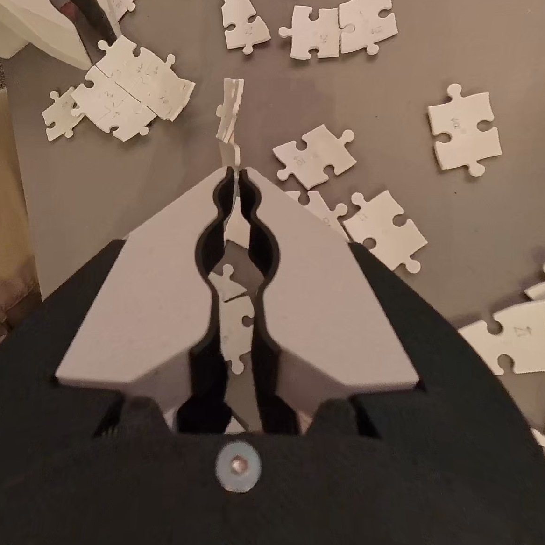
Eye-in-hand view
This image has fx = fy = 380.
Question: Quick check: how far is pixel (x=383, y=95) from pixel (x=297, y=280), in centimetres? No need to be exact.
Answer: roughly 13 cm

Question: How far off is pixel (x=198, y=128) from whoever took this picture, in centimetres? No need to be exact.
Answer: roughly 20 cm

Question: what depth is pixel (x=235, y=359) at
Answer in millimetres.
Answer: roughly 185 mm

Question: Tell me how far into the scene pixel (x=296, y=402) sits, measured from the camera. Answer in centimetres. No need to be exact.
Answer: roughly 8 cm

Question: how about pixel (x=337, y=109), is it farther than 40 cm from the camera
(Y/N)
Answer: N

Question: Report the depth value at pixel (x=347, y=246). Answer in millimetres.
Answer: roughly 96 mm

